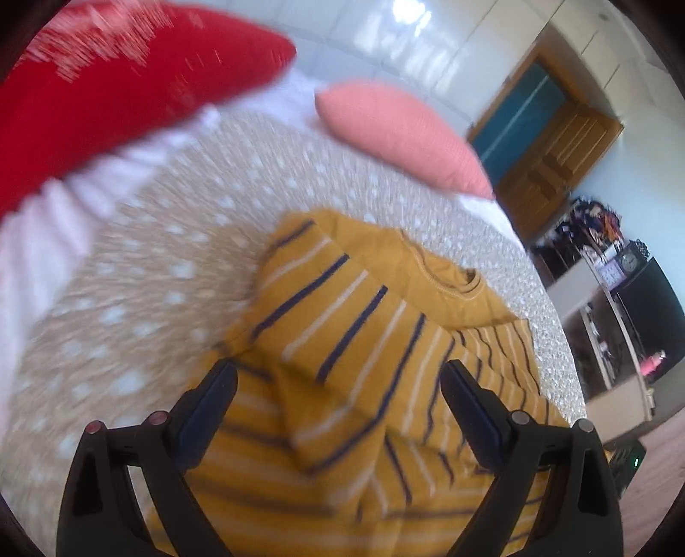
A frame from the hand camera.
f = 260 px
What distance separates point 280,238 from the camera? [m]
The depth is 0.20 m.
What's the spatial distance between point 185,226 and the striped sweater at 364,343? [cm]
The distance is about 18 cm.
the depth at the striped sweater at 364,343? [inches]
The camera is 7 in from the striped sweater at 364,343.
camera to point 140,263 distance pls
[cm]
16 cm.
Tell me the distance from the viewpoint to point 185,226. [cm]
It's 20 cm away.
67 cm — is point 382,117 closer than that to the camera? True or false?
True.
